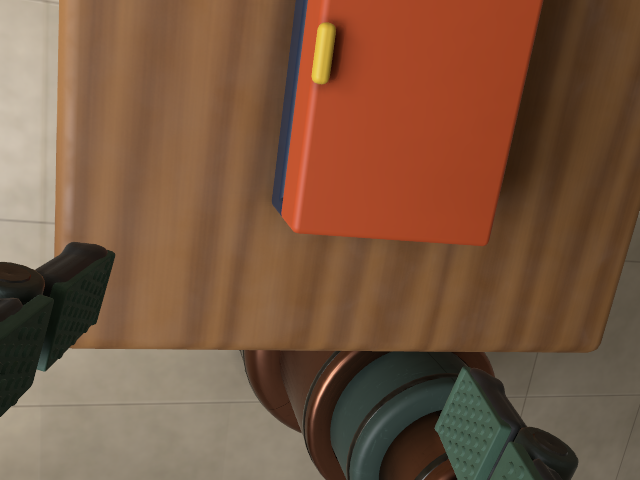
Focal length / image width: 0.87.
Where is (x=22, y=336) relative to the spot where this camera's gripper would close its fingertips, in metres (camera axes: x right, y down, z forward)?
(-0.050, -0.016, -0.052)

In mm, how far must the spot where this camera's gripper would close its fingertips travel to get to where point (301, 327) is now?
384

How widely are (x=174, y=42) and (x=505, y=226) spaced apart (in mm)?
362

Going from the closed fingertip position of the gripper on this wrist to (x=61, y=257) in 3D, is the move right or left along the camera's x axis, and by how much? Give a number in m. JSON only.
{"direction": "left", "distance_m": 0.059}

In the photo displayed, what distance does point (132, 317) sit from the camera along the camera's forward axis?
502 mm

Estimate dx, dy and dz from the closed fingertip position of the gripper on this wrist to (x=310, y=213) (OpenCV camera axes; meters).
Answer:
(0.004, -0.055, 0.249)

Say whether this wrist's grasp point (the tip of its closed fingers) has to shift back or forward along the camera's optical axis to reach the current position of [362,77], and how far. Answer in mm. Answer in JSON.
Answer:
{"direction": "forward", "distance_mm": 230}

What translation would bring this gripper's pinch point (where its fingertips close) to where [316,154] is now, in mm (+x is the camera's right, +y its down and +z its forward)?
(9, -97, 237)

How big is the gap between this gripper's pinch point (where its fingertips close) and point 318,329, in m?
0.390

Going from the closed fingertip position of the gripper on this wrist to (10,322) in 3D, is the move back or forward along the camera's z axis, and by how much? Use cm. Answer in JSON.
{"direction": "back", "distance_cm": 5.4}

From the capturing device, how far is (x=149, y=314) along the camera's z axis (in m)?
0.506

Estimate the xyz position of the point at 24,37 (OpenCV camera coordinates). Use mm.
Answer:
(-584, -400, 1109)

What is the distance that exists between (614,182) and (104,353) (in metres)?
1.155

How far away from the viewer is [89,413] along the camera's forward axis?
136.7cm

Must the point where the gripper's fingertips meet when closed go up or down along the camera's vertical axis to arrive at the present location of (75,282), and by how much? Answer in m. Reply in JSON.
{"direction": "up", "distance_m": 0.025}

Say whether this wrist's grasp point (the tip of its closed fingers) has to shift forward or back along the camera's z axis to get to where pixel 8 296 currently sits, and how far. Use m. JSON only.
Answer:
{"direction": "back", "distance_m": 0.043}

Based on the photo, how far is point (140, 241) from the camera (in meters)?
0.485

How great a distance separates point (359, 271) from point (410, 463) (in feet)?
1.351

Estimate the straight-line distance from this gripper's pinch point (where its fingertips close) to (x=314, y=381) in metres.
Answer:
0.851

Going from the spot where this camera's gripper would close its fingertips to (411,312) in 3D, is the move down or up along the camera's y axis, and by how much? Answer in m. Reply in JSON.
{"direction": "down", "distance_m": 0.039}
